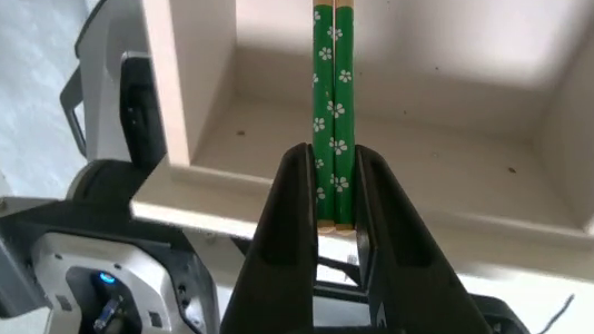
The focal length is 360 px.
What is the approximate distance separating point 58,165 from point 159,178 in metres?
0.994

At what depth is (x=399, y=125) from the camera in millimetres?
386

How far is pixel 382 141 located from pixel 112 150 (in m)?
0.503

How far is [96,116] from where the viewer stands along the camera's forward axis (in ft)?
2.022

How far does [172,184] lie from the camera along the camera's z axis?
298 millimetres

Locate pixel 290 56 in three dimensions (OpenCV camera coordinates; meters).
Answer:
(-0.006, -0.113, 0.371)

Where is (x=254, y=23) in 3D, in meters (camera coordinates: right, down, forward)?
(-0.042, -0.141, 0.360)

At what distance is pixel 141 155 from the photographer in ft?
2.163

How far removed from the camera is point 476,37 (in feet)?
1.082

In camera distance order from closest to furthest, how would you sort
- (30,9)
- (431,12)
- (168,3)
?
(168,3) < (431,12) < (30,9)

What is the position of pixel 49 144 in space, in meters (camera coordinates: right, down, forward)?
(-0.693, -0.064, 1.034)

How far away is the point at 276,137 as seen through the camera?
1.141 ft

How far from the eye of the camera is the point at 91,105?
0.613m

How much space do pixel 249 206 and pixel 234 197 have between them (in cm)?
1.6

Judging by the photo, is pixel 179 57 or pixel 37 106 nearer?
pixel 179 57

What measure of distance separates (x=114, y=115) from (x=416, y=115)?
47.8 cm

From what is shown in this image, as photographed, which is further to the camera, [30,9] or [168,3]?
[30,9]

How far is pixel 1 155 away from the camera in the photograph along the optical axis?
3.666ft

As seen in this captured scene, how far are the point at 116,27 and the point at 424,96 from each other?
1.429ft

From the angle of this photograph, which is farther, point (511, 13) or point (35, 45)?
point (35, 45)

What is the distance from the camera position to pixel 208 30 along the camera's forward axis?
0.298 m

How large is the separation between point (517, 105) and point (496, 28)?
84 mm

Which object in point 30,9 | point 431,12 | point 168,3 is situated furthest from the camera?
point 30,9
